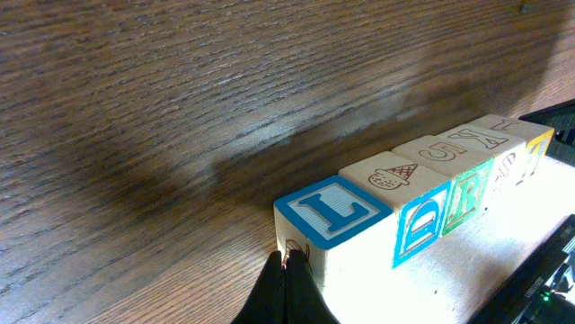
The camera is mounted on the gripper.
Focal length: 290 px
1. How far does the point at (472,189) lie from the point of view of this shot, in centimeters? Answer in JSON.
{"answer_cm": 12.1}
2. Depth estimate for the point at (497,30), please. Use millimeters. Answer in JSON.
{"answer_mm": 144}
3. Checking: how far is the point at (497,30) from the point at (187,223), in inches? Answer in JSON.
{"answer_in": 6.7}
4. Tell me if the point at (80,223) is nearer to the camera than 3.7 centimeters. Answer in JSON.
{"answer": false}
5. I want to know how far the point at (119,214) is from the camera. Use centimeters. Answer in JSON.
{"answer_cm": 7.6}
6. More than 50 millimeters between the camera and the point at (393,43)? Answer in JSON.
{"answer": true}
